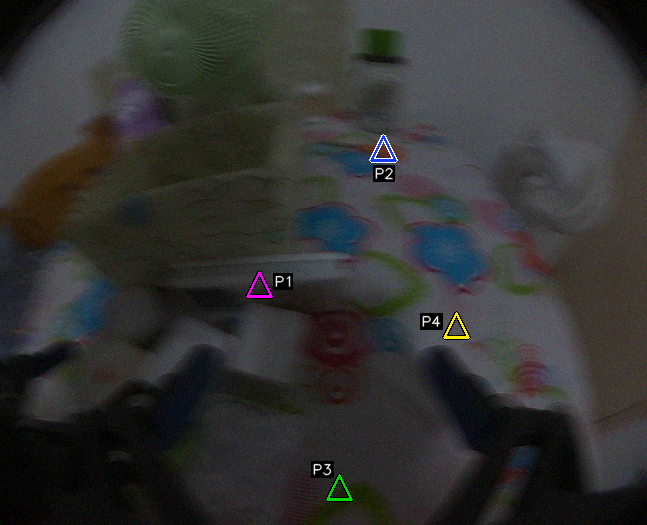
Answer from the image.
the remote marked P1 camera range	14.9 cm
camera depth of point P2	32.3 cm
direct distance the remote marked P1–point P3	13.5 cm
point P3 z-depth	10.7 cm
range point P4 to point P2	27.6 cm
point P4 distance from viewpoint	16.4 cm
